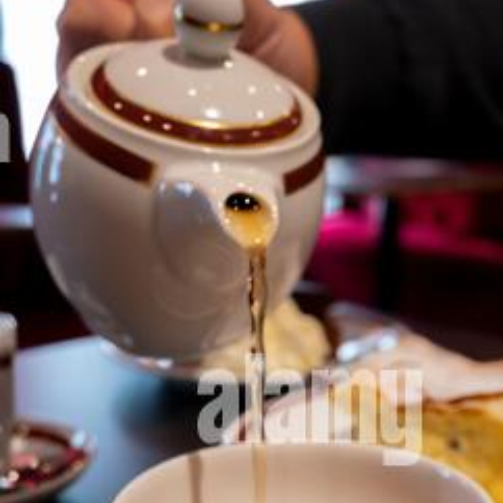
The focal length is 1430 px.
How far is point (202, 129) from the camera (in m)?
0.461
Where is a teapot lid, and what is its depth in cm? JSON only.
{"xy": [198, 77], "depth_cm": 47.1}
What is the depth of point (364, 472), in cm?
45.3
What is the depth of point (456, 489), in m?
0.425
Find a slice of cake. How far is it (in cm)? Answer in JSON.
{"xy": [483, 418], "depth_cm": 56.7}
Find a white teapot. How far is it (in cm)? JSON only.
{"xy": [173, 179], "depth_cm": 45.3}
